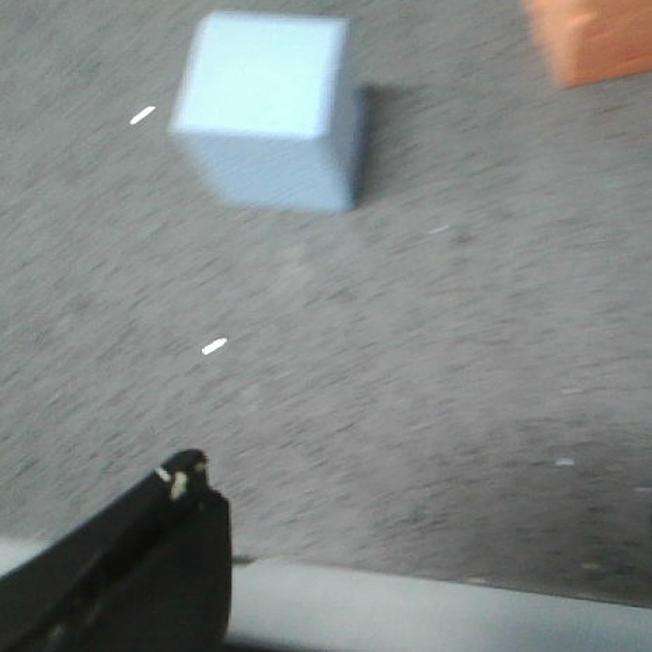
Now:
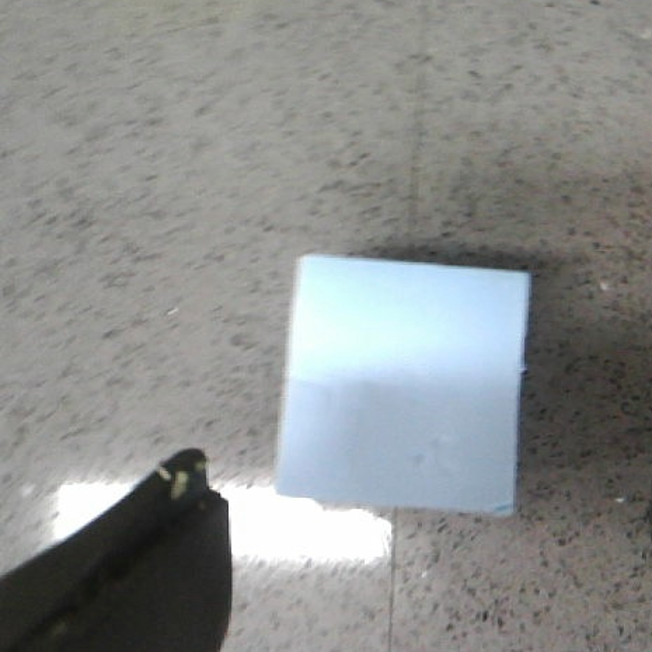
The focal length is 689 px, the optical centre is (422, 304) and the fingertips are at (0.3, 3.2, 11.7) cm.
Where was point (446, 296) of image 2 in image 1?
[289, 36]
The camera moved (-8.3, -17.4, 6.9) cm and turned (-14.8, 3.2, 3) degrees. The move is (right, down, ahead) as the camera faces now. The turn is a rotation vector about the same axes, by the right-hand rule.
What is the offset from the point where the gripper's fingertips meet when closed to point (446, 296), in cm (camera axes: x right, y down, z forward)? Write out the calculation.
In image 1: (289, 36)
Lens distortion: small
Without the rotation = (289, 36) rotated by (14.8, -3.2, -3) degrees = (203, -193)
Disparity in y = -193 − 296 = -489 px
Pixels from centre = -193 − 304 = -497 px
Depth = (focal length × move down − pixels from centre × move ahead) ÷ disparity = (689 × (-17.4) − (-497) × 6.9) ÷ (-489) = (-11988.6 − (-3429.3)) ÷ (-489) = -8559.3 ÷ (-489) = 17.5 cm
Right of the camera = (x − centre x) × depth ÷ focal length = (446 − 422) × 17.5 ÷ 689 = 0.6 cm
Down from the camera = (y − centre y) × depth ÷ focal length = (296 − 304) × 17.5 ÷ 689 = -0.2 cm
From the fingertips = (right, down, depth) − fingertips = (0.6, -0.2, 17.5) − (0.3, 3.2, 11.7) = (0.3, -3.4, 5.8) cm
Between the fingers? no
